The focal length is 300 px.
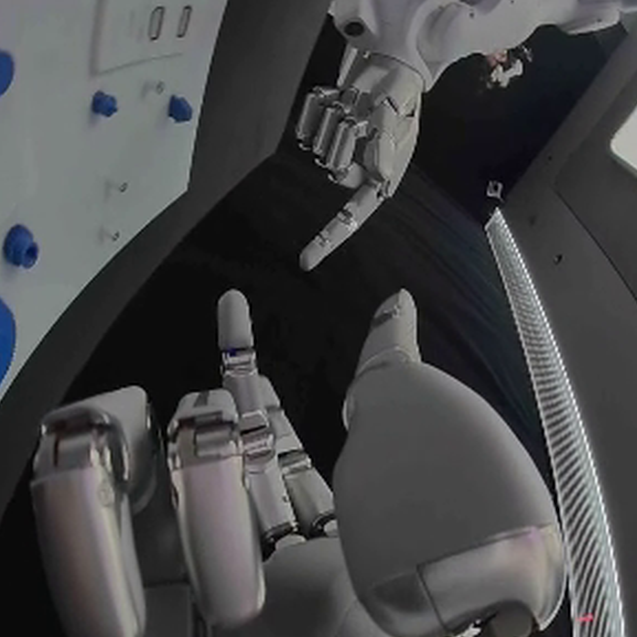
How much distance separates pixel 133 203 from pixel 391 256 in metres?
1.16

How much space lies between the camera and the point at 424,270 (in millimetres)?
1398

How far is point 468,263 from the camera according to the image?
1.84 metres

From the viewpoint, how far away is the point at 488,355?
4.017ft

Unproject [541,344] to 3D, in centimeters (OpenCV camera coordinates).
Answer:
(131.9, 9.6, 143.8)

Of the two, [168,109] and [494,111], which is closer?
[168,109]

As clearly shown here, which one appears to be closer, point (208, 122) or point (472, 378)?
point (208, 122)

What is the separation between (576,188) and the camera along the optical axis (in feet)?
5.86

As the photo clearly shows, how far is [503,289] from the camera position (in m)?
1.99

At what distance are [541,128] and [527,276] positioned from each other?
172.2 cm

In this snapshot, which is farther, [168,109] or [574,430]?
[574,430]

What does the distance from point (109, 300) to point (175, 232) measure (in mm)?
147

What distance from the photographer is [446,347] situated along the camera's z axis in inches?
42.90

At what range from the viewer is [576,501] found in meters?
0.81

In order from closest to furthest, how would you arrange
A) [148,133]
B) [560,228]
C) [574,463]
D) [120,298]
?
[148,133], [120,298], [574,463], [560,228]

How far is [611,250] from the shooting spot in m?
1.25

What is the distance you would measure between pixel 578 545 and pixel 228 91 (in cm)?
151.3

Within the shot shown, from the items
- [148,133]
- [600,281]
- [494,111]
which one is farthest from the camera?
[494,111]

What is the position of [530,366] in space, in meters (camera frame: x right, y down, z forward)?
(1.230, 0.202, 1.430)

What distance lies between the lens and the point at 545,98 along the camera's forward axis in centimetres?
230.4

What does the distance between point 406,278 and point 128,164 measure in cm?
115.1

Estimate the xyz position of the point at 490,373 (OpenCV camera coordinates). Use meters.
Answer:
(0.752, 0.182, 1.144)

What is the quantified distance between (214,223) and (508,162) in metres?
3.14
